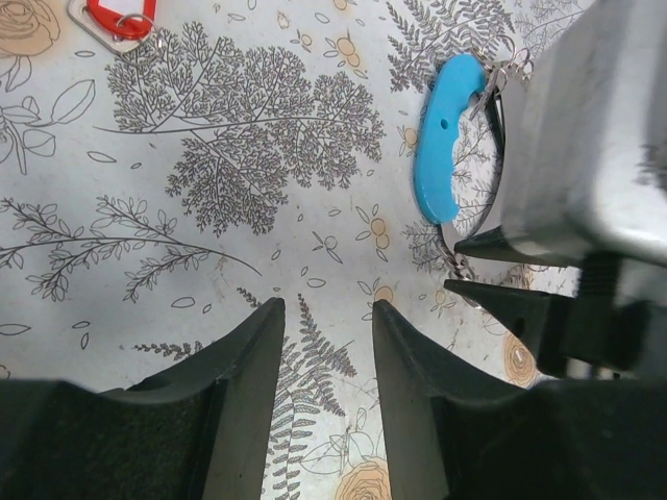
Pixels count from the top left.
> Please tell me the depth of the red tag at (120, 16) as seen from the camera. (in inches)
Close to 5.7 in.
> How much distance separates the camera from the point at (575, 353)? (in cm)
Its depth is about 10.0 cm.
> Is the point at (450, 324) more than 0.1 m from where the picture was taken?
yes
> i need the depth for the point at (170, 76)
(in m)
0.158 m.
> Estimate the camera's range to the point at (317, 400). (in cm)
Estimated at 18.1 cm.
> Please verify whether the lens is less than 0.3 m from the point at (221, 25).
yes
